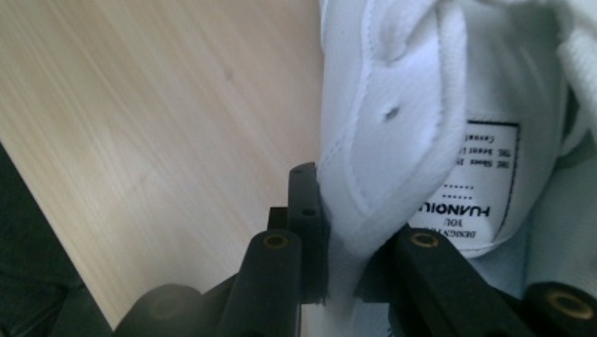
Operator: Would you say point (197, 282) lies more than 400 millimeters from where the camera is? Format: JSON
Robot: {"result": false}
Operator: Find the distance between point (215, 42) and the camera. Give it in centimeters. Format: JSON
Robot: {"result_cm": 19.4}
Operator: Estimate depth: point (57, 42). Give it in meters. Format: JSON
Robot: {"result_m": 0.212}
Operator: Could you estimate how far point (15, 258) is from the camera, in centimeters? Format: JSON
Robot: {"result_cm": 33.0}
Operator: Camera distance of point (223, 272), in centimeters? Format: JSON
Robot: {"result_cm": 19.2}
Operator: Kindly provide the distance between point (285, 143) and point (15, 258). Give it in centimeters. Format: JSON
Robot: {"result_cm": 33.3}
